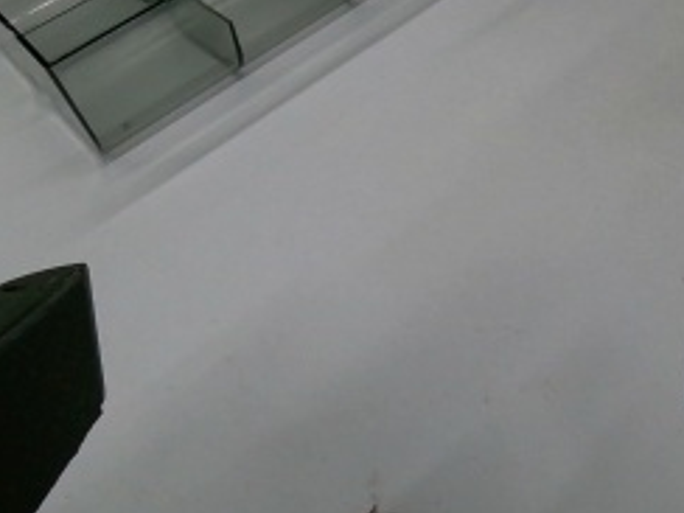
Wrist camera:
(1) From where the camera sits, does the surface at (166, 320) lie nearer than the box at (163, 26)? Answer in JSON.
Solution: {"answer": true}
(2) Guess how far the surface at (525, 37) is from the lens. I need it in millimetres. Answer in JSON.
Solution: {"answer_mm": 229}
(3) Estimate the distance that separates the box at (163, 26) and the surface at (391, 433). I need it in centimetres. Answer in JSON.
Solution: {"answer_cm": 19.6}
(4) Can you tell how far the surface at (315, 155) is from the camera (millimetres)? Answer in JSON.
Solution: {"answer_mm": 208}
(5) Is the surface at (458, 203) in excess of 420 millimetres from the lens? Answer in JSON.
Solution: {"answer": false}
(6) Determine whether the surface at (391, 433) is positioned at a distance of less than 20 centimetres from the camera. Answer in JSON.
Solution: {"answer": true}
